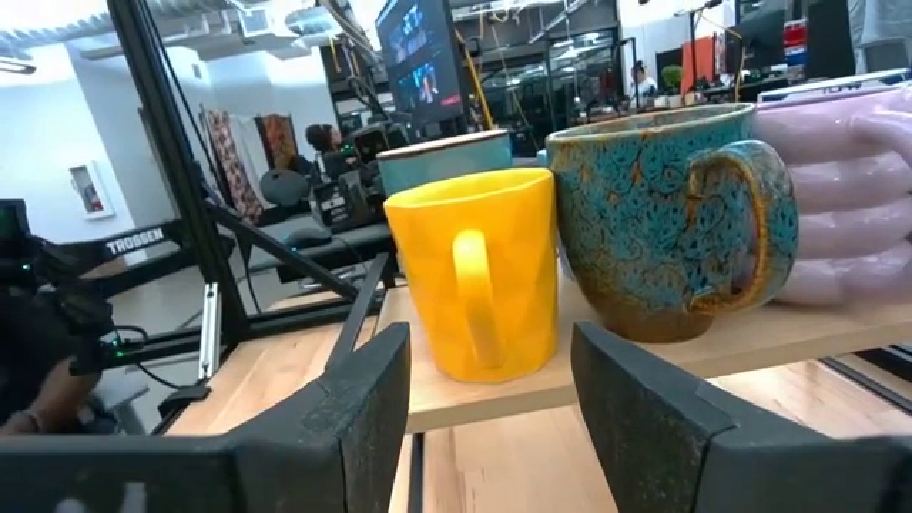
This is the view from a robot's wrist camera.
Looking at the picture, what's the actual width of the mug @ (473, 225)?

Best guess: 7.3 cm.

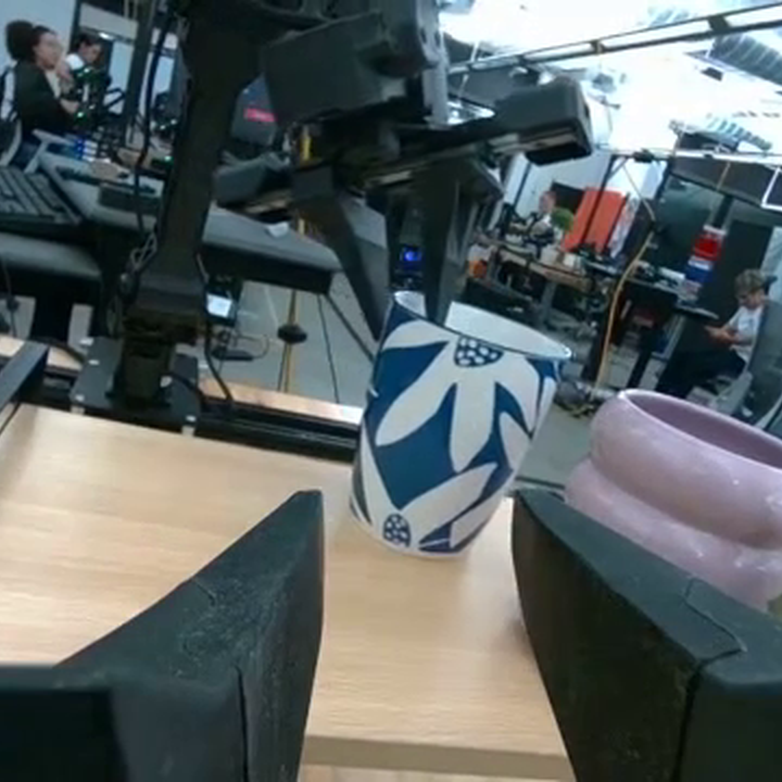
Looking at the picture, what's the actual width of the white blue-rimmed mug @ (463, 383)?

Best guess: 7.5 cm.

